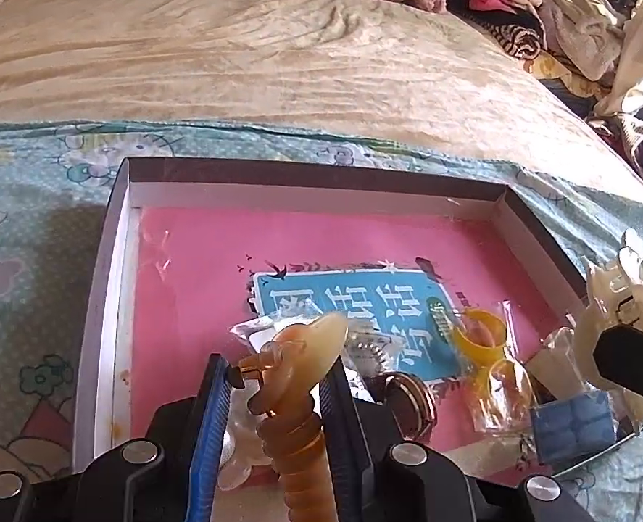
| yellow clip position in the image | (483, 337) |
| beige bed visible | Yes. |
